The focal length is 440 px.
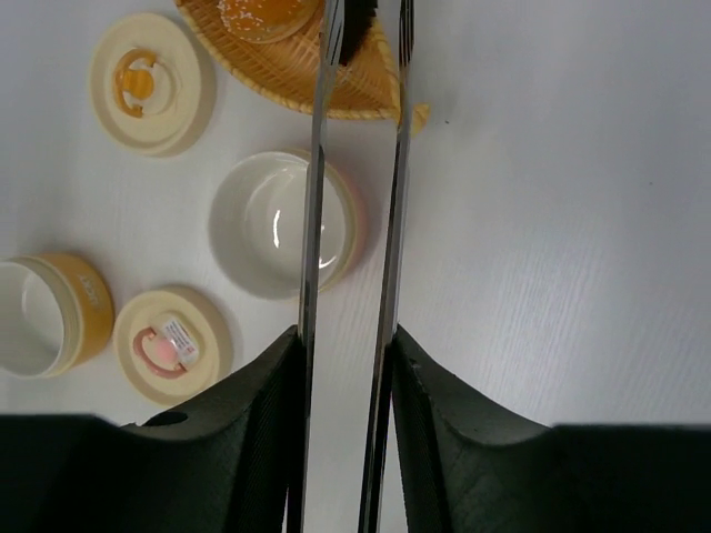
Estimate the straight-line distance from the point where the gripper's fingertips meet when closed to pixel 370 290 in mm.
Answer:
206

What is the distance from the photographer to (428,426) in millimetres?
74

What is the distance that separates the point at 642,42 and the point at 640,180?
89 millimetres

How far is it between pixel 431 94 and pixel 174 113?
0.212 metres

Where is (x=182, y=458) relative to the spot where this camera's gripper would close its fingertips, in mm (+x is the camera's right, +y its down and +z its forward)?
(-15, 0, -103)

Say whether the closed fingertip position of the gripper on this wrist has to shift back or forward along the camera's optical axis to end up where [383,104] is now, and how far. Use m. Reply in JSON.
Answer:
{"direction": "forward", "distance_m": 0.145}

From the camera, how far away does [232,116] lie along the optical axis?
362 mm

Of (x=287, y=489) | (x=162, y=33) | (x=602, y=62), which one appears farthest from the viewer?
(x=162, y=33)

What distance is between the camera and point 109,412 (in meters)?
0.447

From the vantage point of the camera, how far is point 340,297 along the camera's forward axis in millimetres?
362

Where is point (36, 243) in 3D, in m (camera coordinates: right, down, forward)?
(-0.325, -0.027, 0.438)

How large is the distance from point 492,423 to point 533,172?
0.916ft

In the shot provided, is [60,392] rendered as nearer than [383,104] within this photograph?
No

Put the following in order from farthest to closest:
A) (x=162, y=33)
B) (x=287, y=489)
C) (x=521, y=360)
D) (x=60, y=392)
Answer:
(x=60, y=392), (x=162, y=33), (x=521, y=360), (x=287, y=489)

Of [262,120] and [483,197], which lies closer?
[483,197]

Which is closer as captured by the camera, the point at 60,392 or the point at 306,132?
the point at 306,132

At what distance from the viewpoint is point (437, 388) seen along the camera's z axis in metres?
0.091

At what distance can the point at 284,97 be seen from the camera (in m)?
0.318

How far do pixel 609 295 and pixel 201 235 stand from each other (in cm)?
33.2

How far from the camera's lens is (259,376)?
9.5 centimetres

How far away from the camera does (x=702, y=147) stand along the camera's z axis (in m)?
0.282

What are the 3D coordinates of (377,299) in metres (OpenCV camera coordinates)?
(0.018, 0.024, 0.354)

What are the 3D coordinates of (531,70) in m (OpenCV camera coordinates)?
(0.123, -0.139, 0.301)

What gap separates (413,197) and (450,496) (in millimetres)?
292

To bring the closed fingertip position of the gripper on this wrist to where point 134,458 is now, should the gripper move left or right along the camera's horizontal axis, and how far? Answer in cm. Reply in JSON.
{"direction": "left", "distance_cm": 1.6}

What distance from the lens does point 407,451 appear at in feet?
0.315

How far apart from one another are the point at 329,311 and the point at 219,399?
11.14 inches
